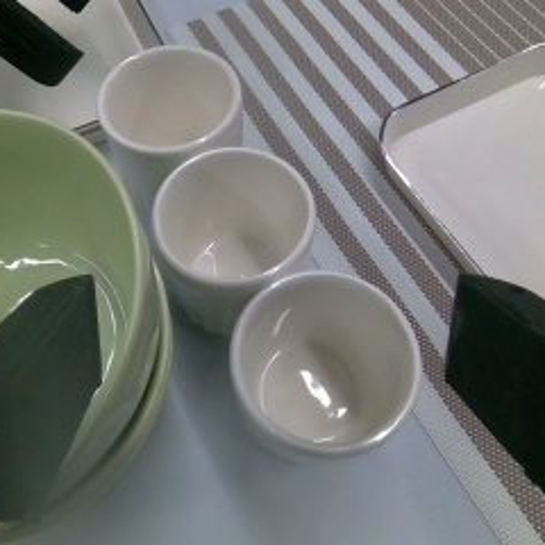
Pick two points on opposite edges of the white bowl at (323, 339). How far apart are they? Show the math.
Physical span ≈ 6.1 cm
Edges: (324, 273), (324, 455)
Apparent span = 455 - 273 = 182 px
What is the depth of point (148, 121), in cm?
25.4
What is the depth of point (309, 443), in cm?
15.2
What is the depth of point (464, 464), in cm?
20.9
